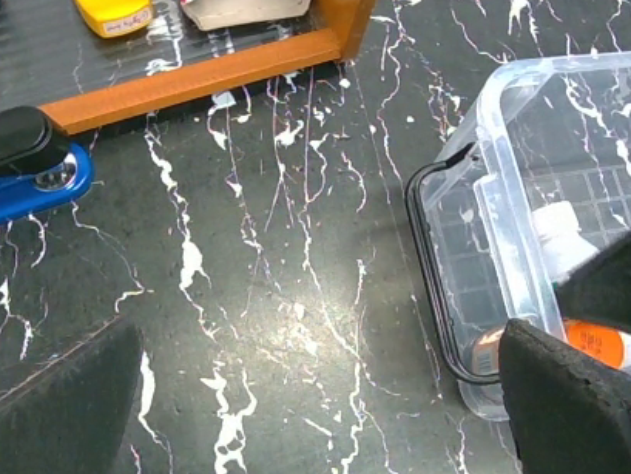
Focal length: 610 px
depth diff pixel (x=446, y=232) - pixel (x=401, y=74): -2 inches
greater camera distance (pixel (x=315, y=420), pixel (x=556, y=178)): pixel (x=556, y=178)
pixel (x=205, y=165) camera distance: 14 inches
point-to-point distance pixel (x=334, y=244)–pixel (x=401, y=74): 5 inches
